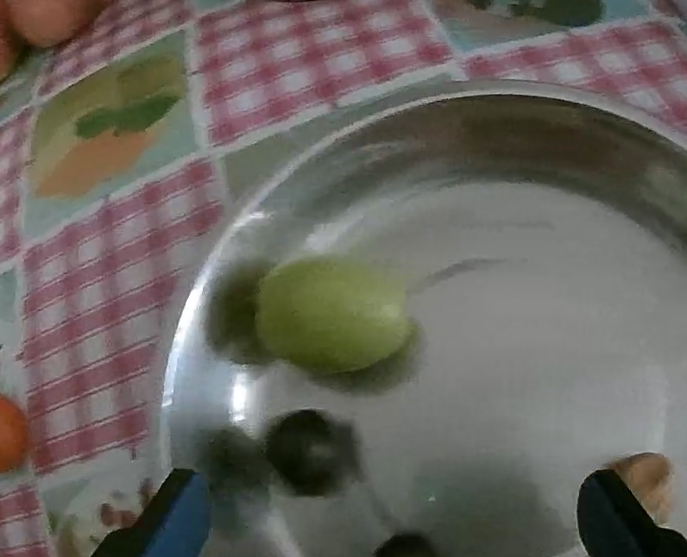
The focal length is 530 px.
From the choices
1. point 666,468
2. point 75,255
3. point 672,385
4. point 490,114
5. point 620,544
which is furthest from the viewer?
point 75,255

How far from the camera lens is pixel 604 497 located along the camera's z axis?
89 millimetres

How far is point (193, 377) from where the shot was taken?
0.573ft

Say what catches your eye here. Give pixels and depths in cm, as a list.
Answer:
- green guava-like fruit [335, 324]: 16.1 cm
- small tan fruit [646, 475]: 13.1 cm

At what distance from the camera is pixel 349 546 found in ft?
0.53

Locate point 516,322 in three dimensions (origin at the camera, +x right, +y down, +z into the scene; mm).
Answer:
(61, 15, 180)

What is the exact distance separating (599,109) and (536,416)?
0.11 metres

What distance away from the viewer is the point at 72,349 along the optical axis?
221mm

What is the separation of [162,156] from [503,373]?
0.622 feet

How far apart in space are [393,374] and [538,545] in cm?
7.8

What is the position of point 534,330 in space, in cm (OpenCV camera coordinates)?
(6.7, 1.8, 17.8)

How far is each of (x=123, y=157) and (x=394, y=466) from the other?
0.20 m

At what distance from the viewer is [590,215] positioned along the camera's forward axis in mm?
185

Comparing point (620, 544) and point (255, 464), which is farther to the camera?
point (255, 464)

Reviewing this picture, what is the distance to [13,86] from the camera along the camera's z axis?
333mm

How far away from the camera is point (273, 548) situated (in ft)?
0.53

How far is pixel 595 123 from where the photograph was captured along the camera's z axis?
174mm

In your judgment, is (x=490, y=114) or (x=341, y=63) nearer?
(x=490, y=114)
